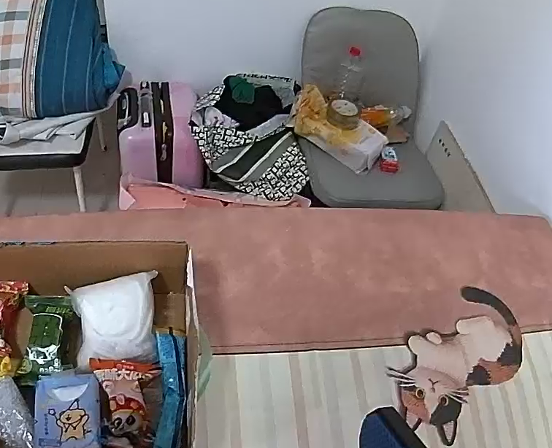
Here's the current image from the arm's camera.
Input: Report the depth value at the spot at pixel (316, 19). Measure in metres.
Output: 1.24
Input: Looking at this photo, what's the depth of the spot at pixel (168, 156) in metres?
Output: 1.21
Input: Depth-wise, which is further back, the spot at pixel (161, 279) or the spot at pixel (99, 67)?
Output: spot at pixel (99, 67)
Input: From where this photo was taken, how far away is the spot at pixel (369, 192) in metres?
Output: 1.22
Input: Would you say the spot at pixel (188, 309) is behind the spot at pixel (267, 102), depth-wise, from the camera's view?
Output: no
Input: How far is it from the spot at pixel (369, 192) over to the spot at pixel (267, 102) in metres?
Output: 0.43
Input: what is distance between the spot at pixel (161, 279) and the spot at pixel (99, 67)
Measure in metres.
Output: 0.87
